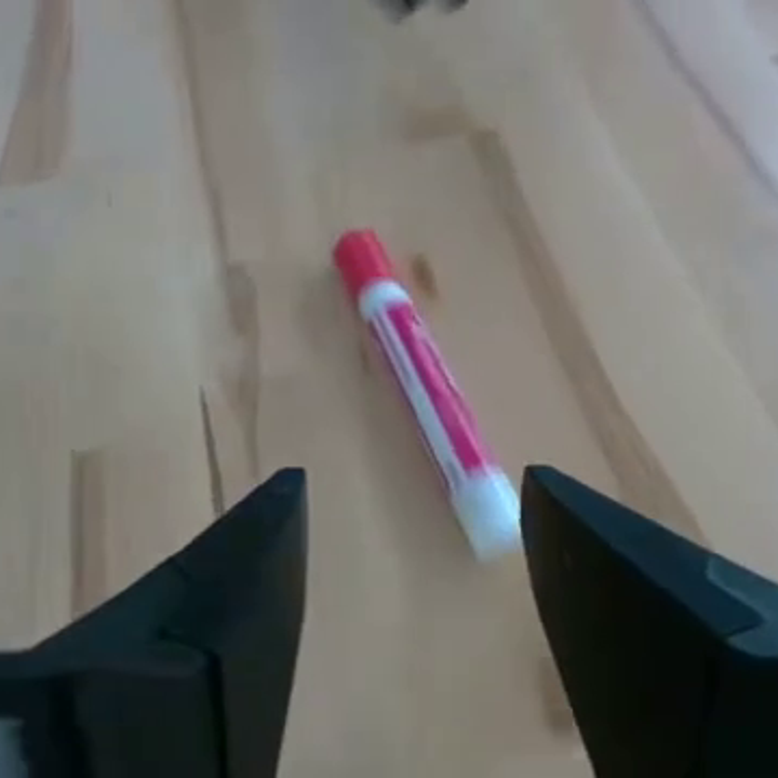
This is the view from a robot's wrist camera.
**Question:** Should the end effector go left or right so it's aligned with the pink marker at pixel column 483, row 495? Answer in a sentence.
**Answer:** The lateral correction needed for the pink marker at pixel column 483, row 495 is to the right.

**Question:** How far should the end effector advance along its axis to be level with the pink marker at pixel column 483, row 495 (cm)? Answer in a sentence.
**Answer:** The approach depth from the fingertips to the pink marker at pixel column 483, row 495 is about 8.3cm.

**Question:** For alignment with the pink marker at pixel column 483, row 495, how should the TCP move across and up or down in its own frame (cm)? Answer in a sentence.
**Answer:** In the gripper frame, pointing the fingers straight at the pink marker at pixel column 483, row 495 calls for a shift of 2.4cm right and 4.5cm down.

